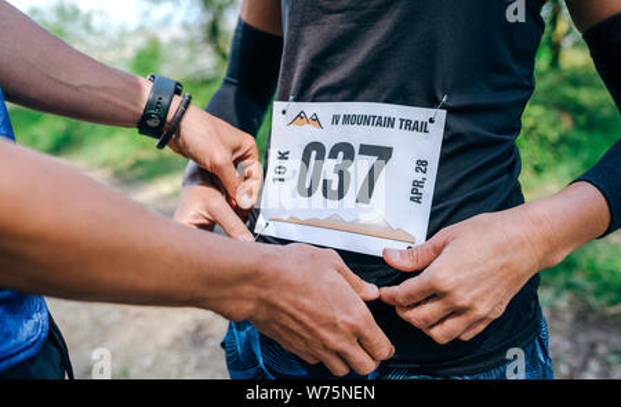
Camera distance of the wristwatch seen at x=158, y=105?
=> approx. 692 mm
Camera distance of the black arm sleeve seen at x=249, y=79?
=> approx. 778 mm
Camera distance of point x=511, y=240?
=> approx. 539 mm
